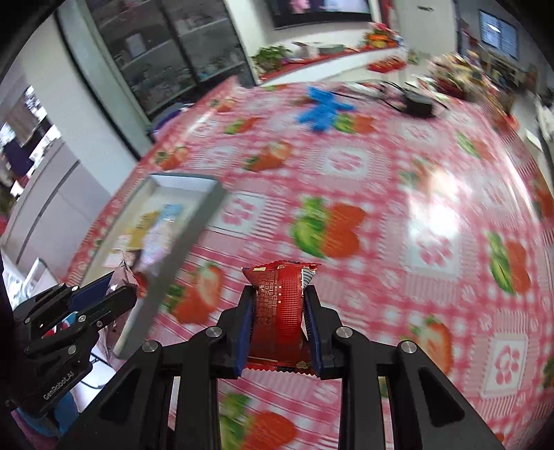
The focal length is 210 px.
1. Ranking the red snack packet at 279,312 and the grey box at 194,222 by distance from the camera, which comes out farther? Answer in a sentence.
Comparing the grey box at 194,222 and the red snack packet at 279,312, the more distant object is the grey box.
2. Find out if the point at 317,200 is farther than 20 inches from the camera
no
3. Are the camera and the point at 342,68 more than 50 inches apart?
yes
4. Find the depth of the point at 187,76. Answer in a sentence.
In camera coordinates, the point at 187,76 has a depth of 45.0 inches.
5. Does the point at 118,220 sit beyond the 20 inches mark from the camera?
no
